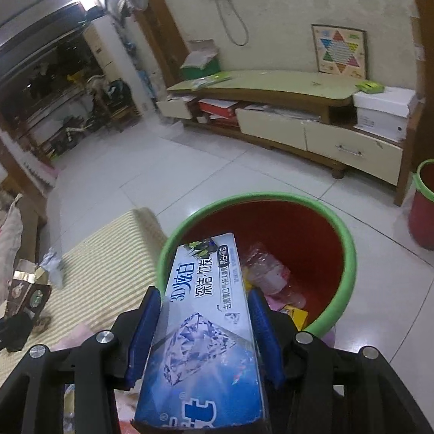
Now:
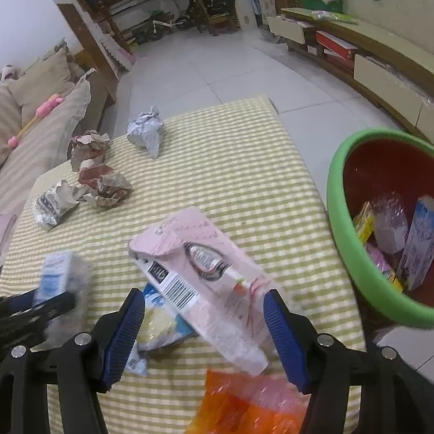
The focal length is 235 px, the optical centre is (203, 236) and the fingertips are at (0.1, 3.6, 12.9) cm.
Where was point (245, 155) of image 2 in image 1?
[114, 275]
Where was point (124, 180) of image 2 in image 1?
[44, 311]
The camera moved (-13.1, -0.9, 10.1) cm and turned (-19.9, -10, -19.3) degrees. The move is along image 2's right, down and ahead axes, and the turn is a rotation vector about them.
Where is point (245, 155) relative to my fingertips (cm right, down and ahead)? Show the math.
Match in image 1: (114, 275)
Lens distortion: too large to triangulate
Estimated depth ≈ 28.9 cm
Right of the camera ≈ 5.4 cm
Down from the camera ≈ -10.5 cm
Offset = (right, down, depth) - fingertips = (5.4, -10.5, 28.9) - (0.1, 3.6, 12.9) = (5.3, -14.1, 16.0) cm
Between the fingers? no
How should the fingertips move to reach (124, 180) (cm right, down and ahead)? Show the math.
Match in image 1: (44, 311)
Lens distortion: too large to triangulate
Estimated depth ≈ 29.5 cm
Right of the camera ≈ -10.6 cm
Down from the camera ≈ -7.4 cm
Offset = (right, down, depth) - fingertips = (-10.6, -7.4, 29.5) - (0.1, 3.6, 12.9) = (-10.7, -11.0, 16.6) cm
Between the fingers? no
